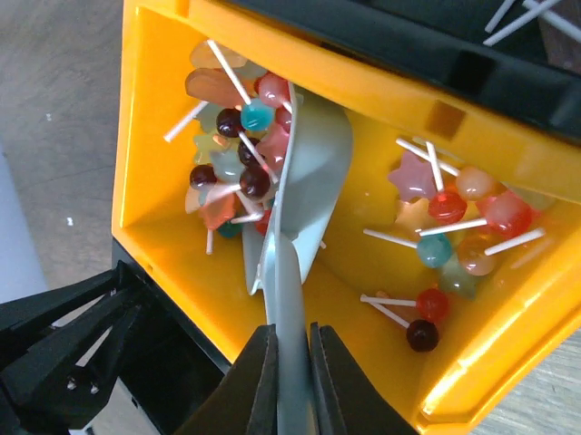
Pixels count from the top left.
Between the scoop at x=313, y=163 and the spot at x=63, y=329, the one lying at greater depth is the spot at x=63, y=329.
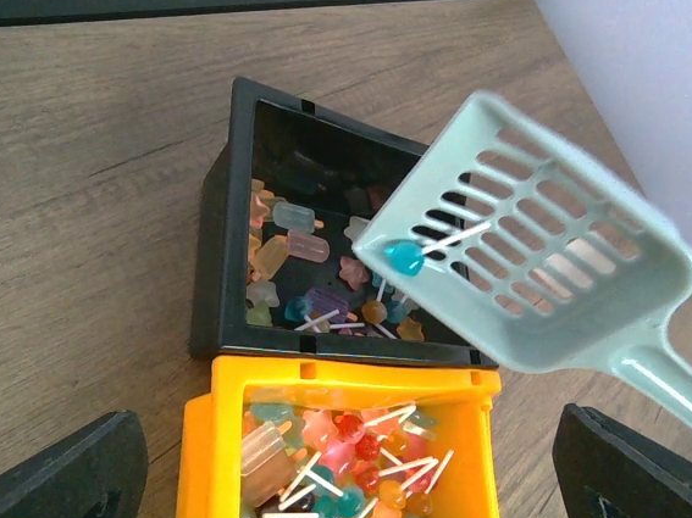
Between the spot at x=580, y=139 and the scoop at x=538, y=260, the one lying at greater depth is the spot at x=580, y=139.
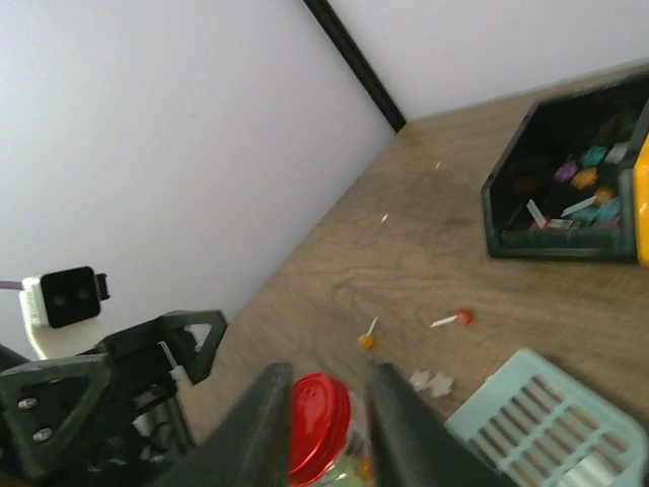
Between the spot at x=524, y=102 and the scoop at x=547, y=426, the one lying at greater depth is the spot at x=524, y=102.
